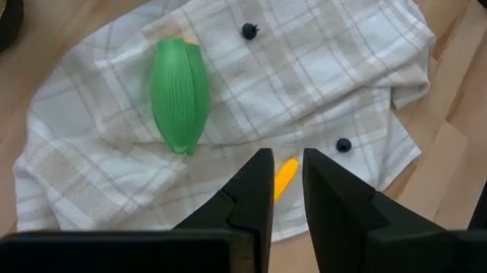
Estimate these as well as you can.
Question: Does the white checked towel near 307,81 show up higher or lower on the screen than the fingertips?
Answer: higher

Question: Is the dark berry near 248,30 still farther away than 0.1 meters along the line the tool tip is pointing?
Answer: yes

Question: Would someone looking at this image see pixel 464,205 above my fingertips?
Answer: no

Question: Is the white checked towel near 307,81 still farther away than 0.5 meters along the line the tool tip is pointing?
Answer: no

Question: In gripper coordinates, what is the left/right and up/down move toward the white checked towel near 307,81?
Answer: 33 millimeters right, then 31 millimeters down

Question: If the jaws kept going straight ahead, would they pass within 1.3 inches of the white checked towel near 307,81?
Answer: no

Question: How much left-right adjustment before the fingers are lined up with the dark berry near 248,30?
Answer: 24 millimeters left

